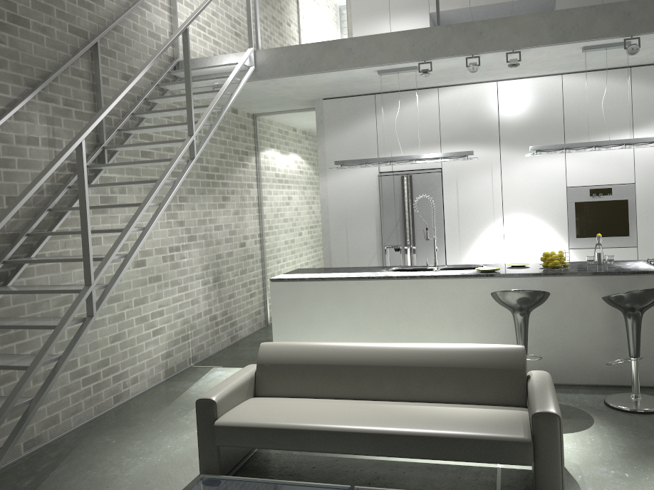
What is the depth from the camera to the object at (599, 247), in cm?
584.8
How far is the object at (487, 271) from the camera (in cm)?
575.8
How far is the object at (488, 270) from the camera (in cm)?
575.8
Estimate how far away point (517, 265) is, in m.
6.059
